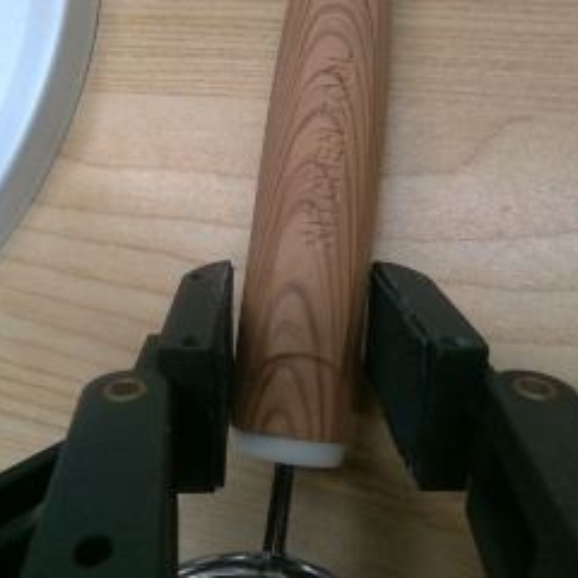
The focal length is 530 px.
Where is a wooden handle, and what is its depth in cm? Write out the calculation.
Position in the image: (304, 290)
Endpoints: (255, 211), (373, 224)
Span in the image = √((373 - 255)² + (224 - 211)²) = 119 px
True span ≈ 2.0 cm
Depth = focal length · true span / span in the image = 530 · 2.0 / 119 = 8.9 cm
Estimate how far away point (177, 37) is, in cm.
13.0
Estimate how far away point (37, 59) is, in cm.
12.7
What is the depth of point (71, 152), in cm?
13.5
